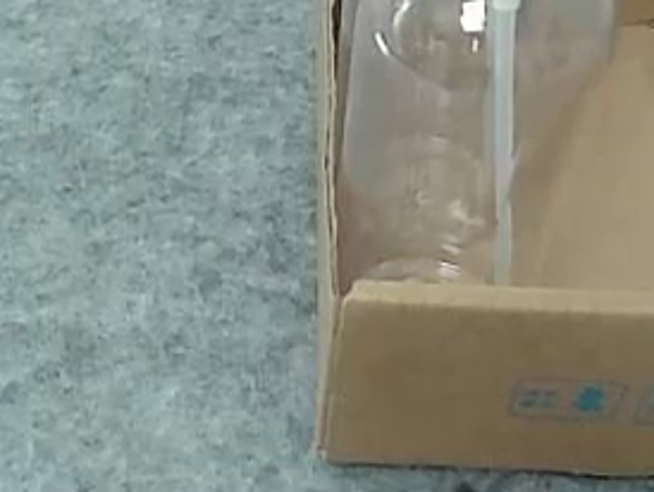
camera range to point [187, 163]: 29.2 cm
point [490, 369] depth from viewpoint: 19.6 cm
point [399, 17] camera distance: 17.9 cm
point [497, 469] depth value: 22.3 cm
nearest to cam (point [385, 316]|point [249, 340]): point [385, 316]
